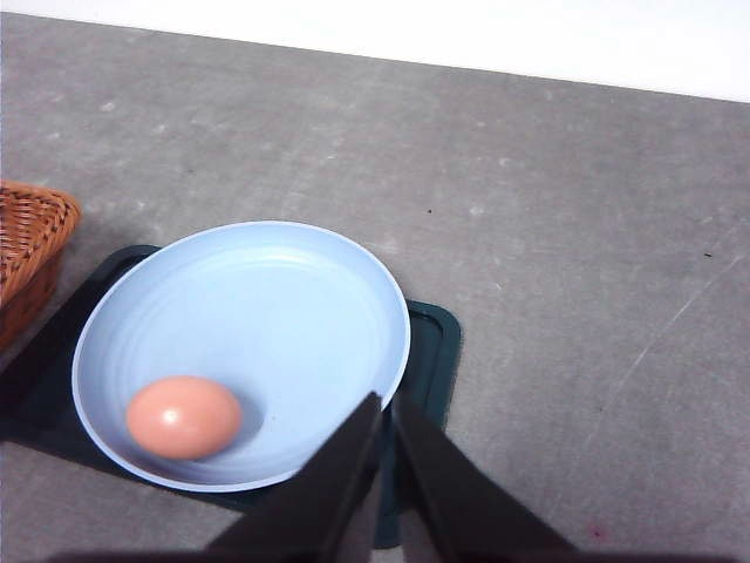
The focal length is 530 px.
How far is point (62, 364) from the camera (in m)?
0.342
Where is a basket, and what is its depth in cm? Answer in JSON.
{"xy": [40, 216], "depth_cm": 37.6}
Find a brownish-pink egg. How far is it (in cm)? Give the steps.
Position in the image: (183, 416)
Edges: (183, 375), (183, 459)
Span in the image = 459 - 375 = 84 px
True span ~ 4.3 cm
Distance = focal length * true span / span in the image = 530 * 4.3 / 84 = 27.1 cm
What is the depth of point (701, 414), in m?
0.331
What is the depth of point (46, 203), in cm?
37.5
